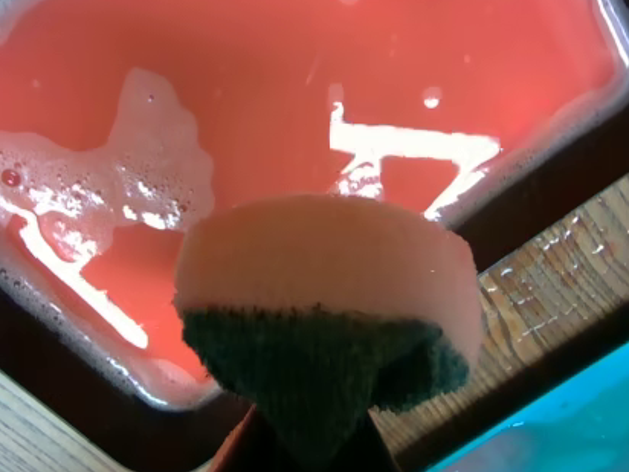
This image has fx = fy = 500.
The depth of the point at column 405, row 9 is 180 millimeters.
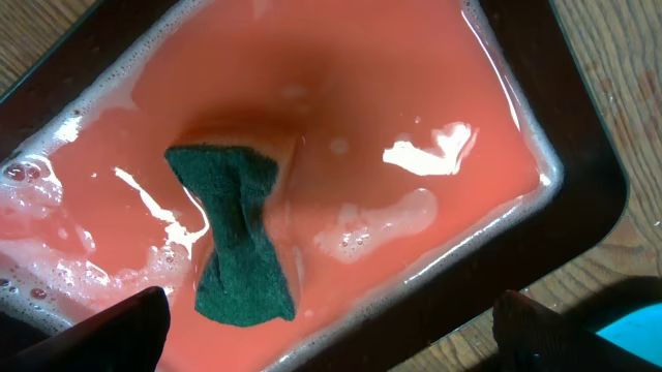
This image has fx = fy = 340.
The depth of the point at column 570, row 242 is 150 millimeters.
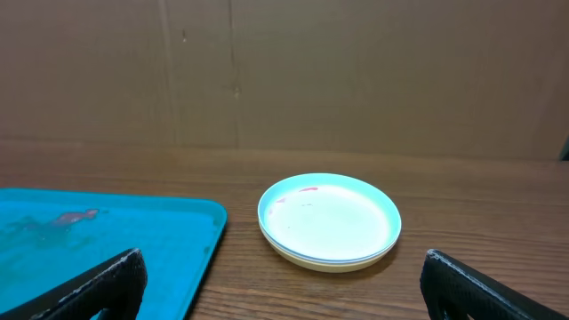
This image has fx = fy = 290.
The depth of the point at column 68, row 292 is 64 millimeters.
